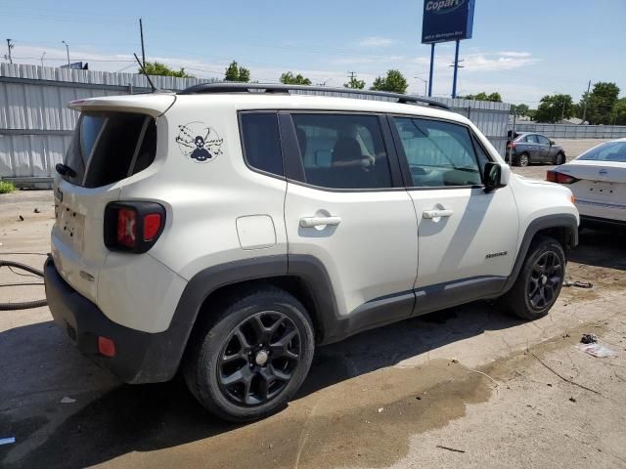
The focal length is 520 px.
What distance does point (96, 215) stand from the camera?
2648 mm

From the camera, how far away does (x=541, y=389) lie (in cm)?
351

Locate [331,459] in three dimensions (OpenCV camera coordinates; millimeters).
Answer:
(95, 1189, 2723)

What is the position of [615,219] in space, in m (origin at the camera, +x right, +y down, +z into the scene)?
(3.95, -0.20, 6.74)

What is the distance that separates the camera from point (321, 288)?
307cm

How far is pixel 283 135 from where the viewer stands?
3.00 metres

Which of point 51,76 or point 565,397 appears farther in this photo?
point 51,76

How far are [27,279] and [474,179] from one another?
4.54 meters

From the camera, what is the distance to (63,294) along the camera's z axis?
293cm

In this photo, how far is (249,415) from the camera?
298cm

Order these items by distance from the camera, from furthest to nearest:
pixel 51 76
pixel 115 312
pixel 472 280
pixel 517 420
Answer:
pixel 51 76, pixel 472 280, pixel 517 420, pixel 115 312

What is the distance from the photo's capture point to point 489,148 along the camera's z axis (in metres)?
4.18

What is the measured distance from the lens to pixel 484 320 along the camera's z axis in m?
4.75

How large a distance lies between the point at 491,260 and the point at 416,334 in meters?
0.89

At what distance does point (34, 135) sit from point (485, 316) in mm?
9994

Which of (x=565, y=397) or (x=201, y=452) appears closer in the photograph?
(x=201, y=452)

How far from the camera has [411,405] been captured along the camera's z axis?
328 cm

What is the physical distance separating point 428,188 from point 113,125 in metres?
2.10

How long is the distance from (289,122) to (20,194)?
8983 mm

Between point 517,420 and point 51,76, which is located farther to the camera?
point 51,76

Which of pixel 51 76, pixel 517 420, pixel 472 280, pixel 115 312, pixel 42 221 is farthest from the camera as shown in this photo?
pixel 51 76

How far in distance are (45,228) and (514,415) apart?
7.14m

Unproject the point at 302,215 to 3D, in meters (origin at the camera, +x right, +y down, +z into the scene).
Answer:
(-0.06, -0.11, 2.95)
